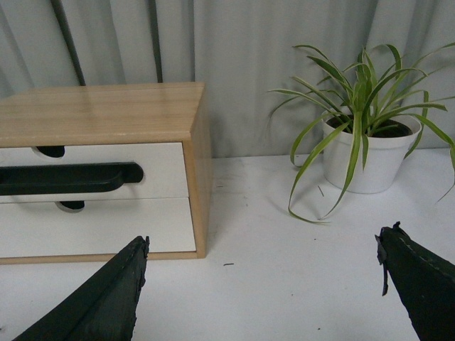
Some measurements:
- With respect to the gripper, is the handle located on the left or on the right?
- left
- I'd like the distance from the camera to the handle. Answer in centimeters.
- 33.6 cm
